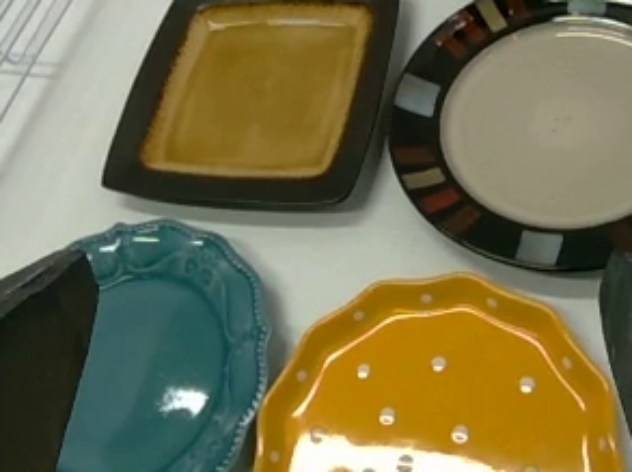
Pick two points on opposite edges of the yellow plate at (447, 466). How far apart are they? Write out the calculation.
Physical size ≈ 19.4 cm
Edge pixels: (253, 465), (624, 465)
Size in pixels = 624 - 253 = 371 px
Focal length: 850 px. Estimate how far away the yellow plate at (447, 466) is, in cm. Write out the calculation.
Depth = focal length * physical size / size in pixels = 850 * 19.4 / 371 = 44.4 cm
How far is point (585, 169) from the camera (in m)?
0.517
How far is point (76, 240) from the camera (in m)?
0.582
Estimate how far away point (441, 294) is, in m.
0.494
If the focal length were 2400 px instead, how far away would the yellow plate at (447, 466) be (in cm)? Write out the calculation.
Depth = focal length * physical size / size in pixels = 2400 * 19.4 / 371 = 125.5 cm
